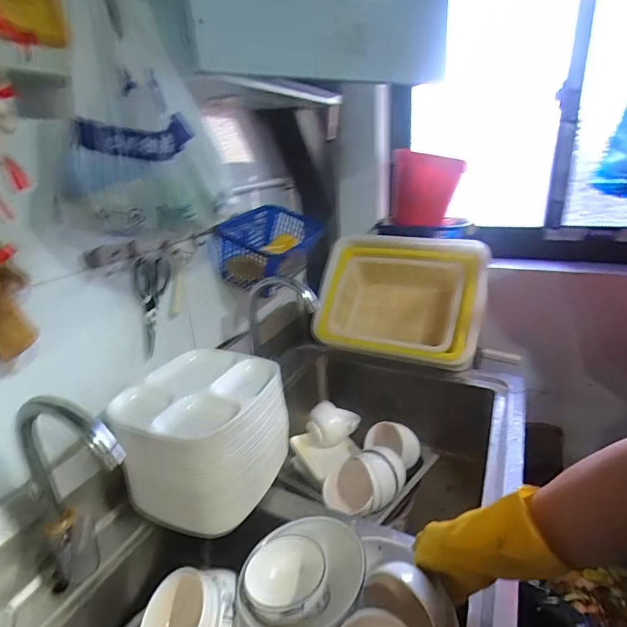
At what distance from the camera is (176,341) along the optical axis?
975mm

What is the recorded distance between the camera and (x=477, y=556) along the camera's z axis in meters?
0.466

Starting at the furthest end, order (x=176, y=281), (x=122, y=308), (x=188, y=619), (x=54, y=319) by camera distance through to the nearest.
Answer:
(x=176, y=281) → (x=122, y=308) → (x=54, y=319) → (x=188, y=619)

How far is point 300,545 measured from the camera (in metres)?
0.607

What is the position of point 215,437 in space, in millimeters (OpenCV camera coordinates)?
(-145, 184, 598)

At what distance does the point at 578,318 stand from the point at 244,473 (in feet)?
3.422

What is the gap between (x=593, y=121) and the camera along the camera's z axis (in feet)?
3.311

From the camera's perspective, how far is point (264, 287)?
905 mm

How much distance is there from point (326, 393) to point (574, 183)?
34.90 inches

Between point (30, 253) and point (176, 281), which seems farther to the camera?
point (176, 281)

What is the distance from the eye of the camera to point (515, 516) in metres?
0.447

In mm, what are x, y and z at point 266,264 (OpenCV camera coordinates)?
(-103, -107, 883)

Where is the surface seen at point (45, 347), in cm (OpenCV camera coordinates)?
(-46.7, 5.9, 70.1)

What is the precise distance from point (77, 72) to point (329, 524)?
2.601ft

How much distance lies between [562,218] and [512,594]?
97.3 centimetres

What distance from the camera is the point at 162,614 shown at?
53.8 centimetres

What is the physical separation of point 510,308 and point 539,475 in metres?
0.460

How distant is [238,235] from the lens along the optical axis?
1009 mm

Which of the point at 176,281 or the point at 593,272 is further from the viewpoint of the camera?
the point at 593,272

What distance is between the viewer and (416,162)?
1.113 m

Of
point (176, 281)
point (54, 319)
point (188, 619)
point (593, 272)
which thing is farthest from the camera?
point (593, 272)

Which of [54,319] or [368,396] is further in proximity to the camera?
[368,396]

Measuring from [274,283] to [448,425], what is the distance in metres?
0.653
